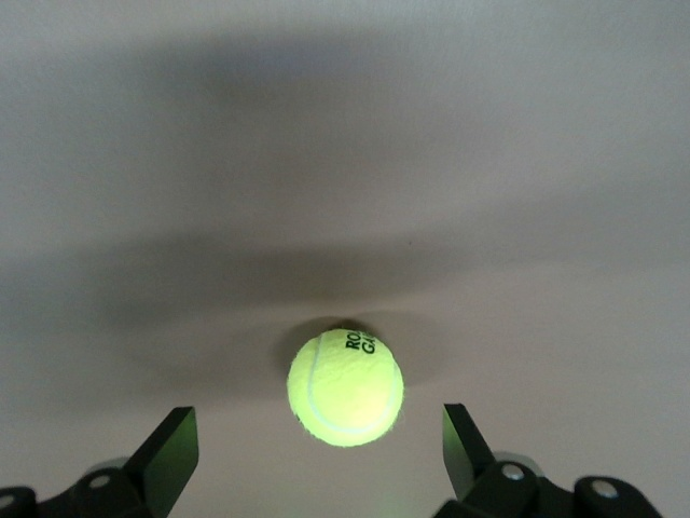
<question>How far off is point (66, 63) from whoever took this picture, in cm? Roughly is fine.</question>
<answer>Maybe 19 centimeters.</answer>
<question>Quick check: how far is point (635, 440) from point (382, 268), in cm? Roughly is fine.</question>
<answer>I'd say 26 centimeters.</answer>
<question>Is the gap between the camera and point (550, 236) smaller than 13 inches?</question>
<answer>Yes.</answer>
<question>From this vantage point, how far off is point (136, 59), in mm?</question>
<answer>Approximately 192 millimeters.</answer>
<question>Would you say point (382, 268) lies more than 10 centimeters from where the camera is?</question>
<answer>Yes.</answer>
